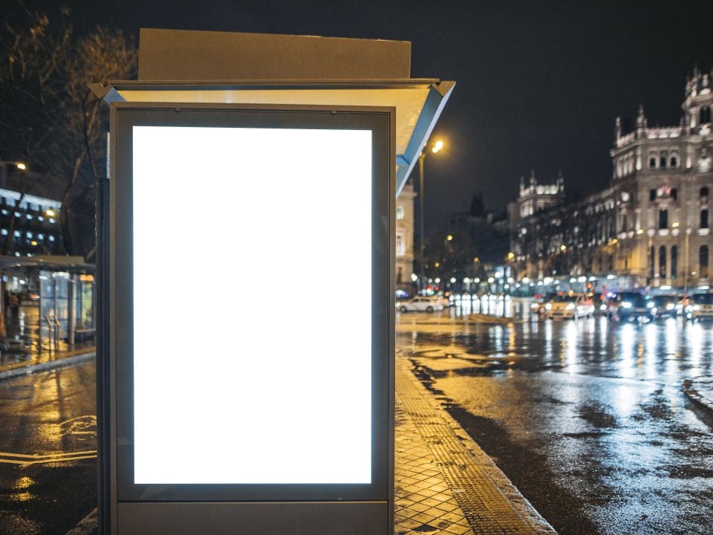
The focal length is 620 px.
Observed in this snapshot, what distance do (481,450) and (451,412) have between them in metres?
2.66

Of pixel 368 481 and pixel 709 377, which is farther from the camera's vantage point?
pixel 709 377

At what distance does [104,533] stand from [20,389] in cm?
1024

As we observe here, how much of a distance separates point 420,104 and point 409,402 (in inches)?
274

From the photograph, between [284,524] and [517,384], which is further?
[517,384]

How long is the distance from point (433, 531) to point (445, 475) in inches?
59.4

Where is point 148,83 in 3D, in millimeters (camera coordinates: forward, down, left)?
(3604, -1062, 1197)

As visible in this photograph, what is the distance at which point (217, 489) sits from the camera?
136 inches

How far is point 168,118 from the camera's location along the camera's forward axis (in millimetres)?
3434

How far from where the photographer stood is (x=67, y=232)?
2471 cm

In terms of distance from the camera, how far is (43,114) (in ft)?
76.3

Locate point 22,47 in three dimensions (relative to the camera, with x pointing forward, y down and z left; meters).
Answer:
(21.41, -7.52, 11.38)

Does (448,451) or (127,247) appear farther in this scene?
(448,451)

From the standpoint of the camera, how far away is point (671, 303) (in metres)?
43.4

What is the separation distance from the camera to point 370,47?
4.08 m

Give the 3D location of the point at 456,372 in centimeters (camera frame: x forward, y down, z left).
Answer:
(1460, 249, -237)

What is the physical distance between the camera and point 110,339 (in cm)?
345

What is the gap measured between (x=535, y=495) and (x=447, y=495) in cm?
96

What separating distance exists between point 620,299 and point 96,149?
35.6m

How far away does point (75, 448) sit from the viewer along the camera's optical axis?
7.64 meters

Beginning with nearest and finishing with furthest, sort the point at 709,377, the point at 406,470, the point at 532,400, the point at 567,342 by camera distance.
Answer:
the point at 406,470, the point at 532,400, the point at 709,377, the point at 567,342

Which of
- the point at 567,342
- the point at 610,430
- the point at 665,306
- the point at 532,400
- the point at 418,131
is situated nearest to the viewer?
the point at 418,131

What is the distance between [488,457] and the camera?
6968 mm
